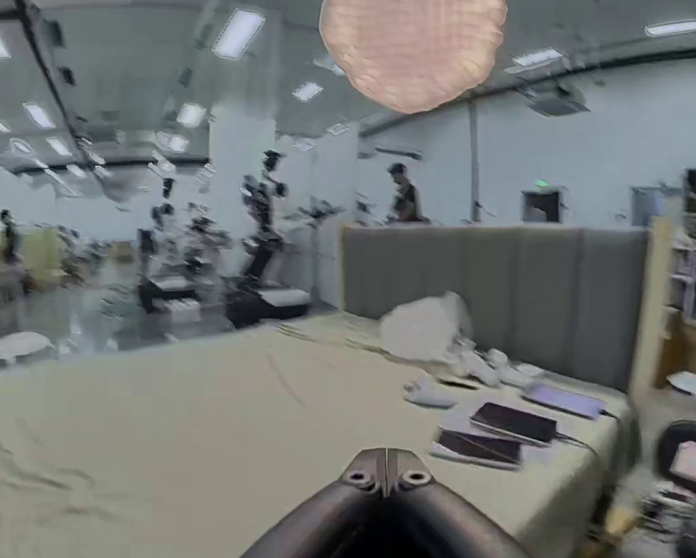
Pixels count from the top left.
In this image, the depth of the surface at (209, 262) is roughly 15 feet.
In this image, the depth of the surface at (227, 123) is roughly 20 feet.
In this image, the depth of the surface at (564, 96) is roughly 19 feet.
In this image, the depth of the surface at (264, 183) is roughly 10 feet.
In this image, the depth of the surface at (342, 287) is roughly 5 feet.
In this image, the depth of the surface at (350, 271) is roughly 5 feet.
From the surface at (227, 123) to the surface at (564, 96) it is 20 feet.
